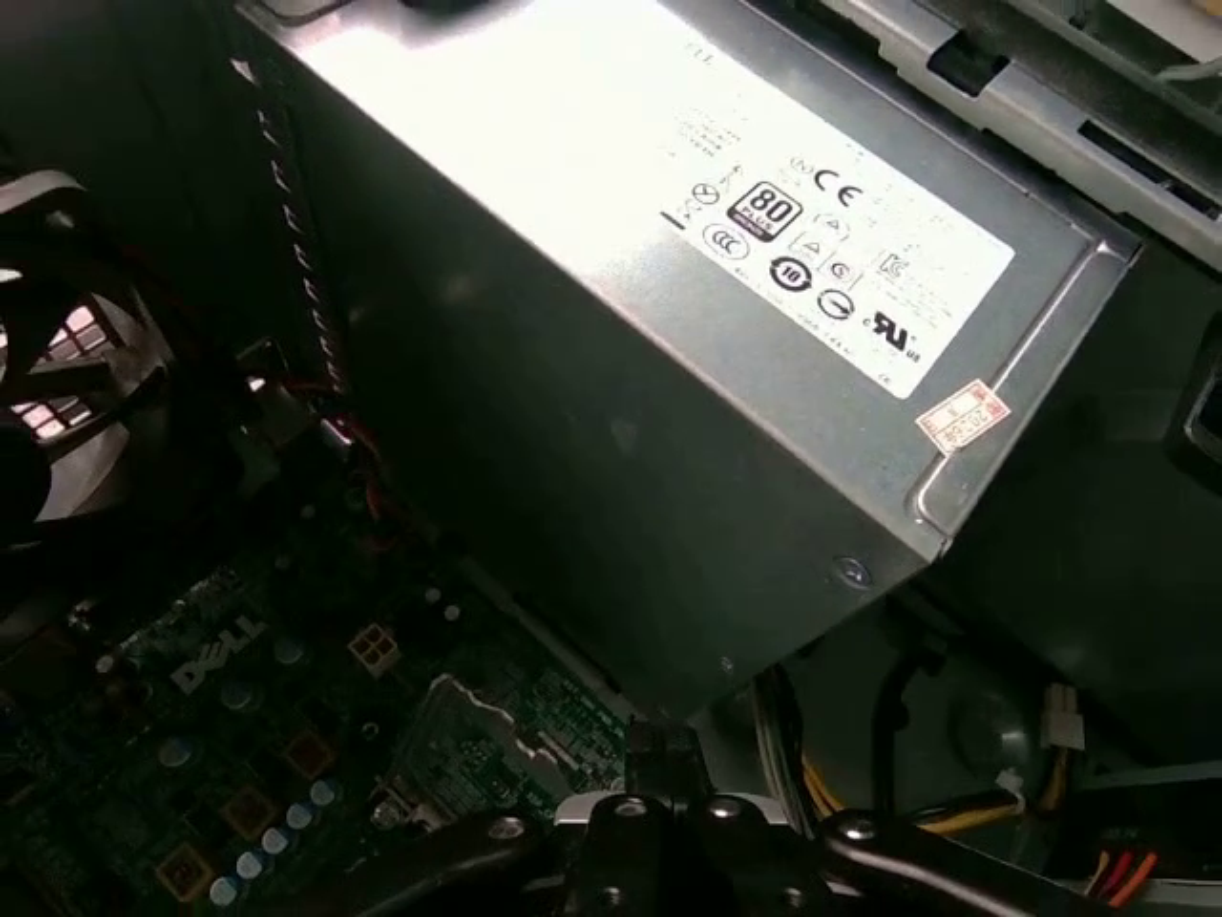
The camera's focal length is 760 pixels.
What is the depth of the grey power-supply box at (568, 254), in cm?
12.0
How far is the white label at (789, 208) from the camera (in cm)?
12.5
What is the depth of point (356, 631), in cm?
21.8
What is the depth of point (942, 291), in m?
0.119
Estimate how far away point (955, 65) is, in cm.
13.5
